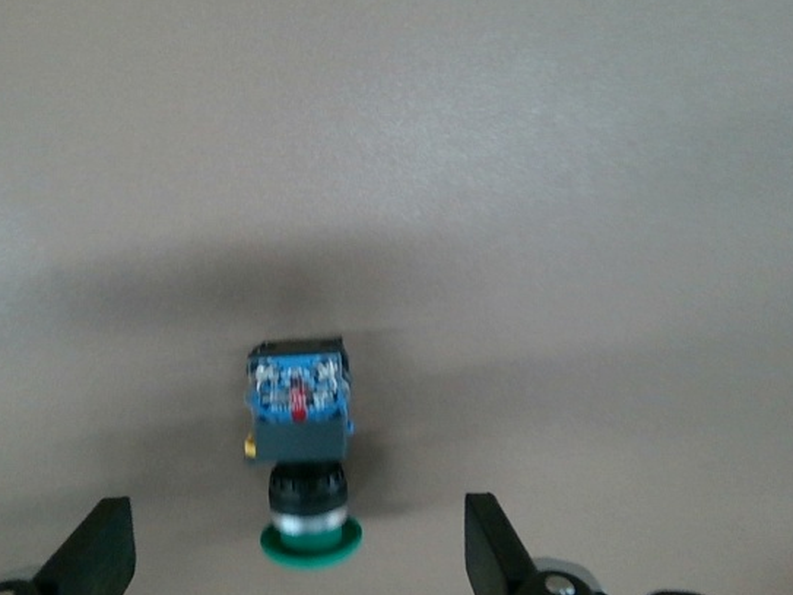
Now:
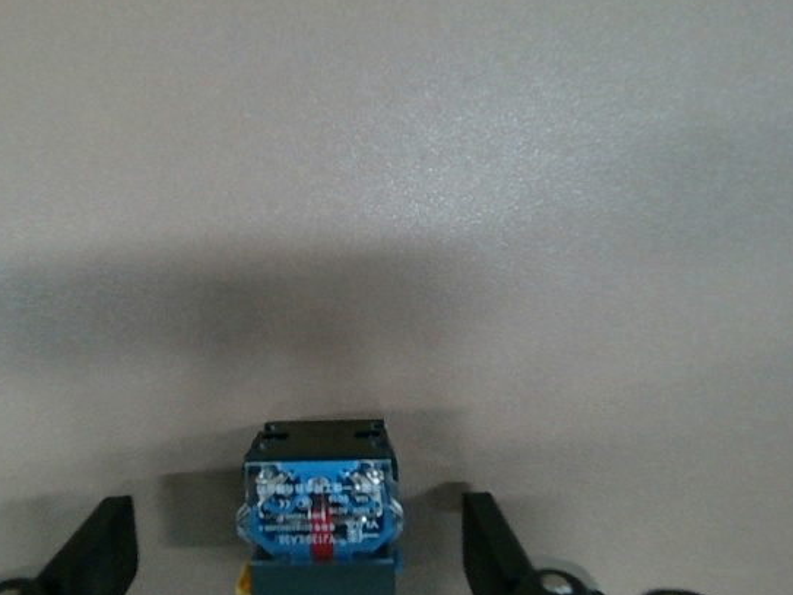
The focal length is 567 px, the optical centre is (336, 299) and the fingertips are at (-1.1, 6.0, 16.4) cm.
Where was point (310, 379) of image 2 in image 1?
[291, 311]
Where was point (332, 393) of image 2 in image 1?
[306, 320]
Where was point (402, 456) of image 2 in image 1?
[355, 360]
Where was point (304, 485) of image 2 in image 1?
[286, 372]
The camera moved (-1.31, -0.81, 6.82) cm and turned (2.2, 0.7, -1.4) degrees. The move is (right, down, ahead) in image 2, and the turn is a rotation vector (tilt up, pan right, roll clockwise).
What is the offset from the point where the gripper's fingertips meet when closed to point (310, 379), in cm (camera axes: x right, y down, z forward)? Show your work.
Match in image 1: (291, 311)
Lens distortion: small
Corrected for the turn = (291, 311) rotated by (-2.2, -0.7, 1.4) degrees = (283, 332)
Disparity in y = 332 - 379 = -47 px
Pixels from centre = 332 - 299 = 33 px
Depth = (focal length * move down - pixels from centre * move ahead) / disparity = (567 * (-0.81) - 33 * 6.82) / (-47) = (-459.27 - 225.06) / (-47) = -684.33 / (-47) = 14.6 cm
Right of the camera = (x - centre x) * depth / focal length = (310 - 336) * 14.6 / 567 = -0.7 cm
Down from the camera = (y - centre y) * depth / focal length = (379 - 299) * 14.6 / 567 = 2.1 cm
Offset = (right, down, depth) - fingertips = (-0.7, 2.1, 14.6) - (-1.1, 6.0, 16.4) = (0.4, -3.9, -1.8) cm
Would closing now pinch that exact spot? no
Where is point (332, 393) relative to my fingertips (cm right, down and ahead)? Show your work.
Match in image 1: (306, 320)
Lens distortion: small
Corrected for the turn = (306, 320) rotated by (-2.2, -0.7, 1.4) degrees = (298, 341)
Disparity in y = 341 - 393 = -52 px
Pixels from centre = 341 - 299 = 42 px
Depth = (focal length * move down - pixels from centre * move ahead) / disparity = (567 * (-0.81) - 42 * 6.82) / (-52) = (-459.27 - 286.44) / (-52) = -745.71 / (-52) = 14.3 cm
Right of the camera = (x - centre x) * depth / focal length = (332 - 336) * 14.3 / 567 = -0.1 cm
Down from the camera = (y - centre y) * depth / focal length = (393 - 299) * 14.3 / 567 = 2.4 cm
Offset = (right, down, depth) - fingertips = (-0.1, 2.4, 14.3) - (-1.1, 6.0, 16.4) = (1.0, -3.6, -2.1) cm
Would closing now pinch that exact spot? no
